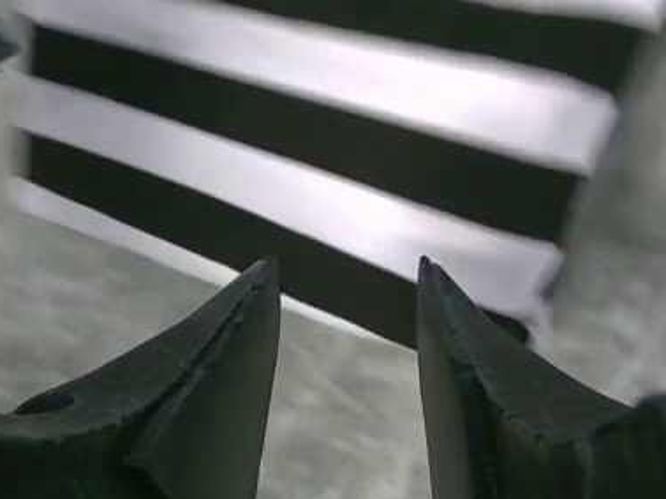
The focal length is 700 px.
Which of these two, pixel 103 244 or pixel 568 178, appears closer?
pixel 568 178

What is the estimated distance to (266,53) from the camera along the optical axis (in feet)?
0.738

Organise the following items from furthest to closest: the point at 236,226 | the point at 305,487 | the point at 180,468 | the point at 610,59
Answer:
1. the point at 305,487
2. the point at 236,226
3. the point at 610,59
4. the point at 180,468

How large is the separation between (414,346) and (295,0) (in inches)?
4.70

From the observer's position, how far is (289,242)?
0.803 ft

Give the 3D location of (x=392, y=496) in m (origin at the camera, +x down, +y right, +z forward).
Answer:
(0.090, 0.022, 0.260)

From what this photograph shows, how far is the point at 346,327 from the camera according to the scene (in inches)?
9.65

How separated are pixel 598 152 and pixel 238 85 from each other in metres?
0.119

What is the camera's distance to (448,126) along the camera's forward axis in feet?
0.671

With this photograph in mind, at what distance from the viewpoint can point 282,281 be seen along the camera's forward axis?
0.251 meters

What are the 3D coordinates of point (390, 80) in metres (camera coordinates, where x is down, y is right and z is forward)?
(-0.052, 0.018, 0.208)

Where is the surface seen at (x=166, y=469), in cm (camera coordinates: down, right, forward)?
(2.3, -1.7, 7.5)

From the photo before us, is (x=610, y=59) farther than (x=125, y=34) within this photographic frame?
No

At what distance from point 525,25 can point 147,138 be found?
5.71 inches

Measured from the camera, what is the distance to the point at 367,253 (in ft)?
0.760

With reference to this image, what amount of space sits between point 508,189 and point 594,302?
0.042 metres

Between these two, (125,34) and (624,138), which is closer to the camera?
(624,138)

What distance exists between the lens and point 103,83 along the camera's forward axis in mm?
262

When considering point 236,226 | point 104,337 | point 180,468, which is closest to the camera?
point 180,468

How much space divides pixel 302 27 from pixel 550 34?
0.078m

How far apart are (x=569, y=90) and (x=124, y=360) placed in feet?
0.465

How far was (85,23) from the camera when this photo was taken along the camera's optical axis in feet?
0.840

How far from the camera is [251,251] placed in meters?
0.254
